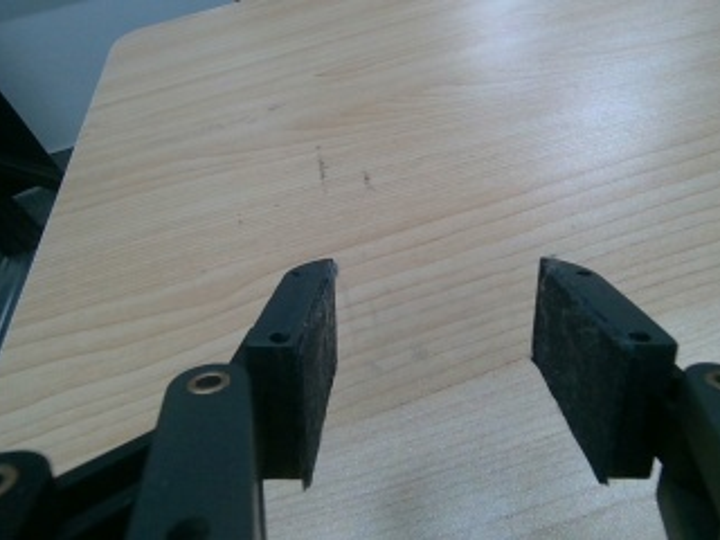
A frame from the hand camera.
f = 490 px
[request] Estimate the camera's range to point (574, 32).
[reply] 29.1 cm
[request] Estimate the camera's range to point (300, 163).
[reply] 26.0 cm
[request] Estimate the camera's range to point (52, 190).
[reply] 124.0 cm
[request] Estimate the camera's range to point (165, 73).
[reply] 37.0 cm
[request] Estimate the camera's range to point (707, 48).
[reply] 25.3 cm
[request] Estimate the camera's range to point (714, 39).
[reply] 25.7 cm
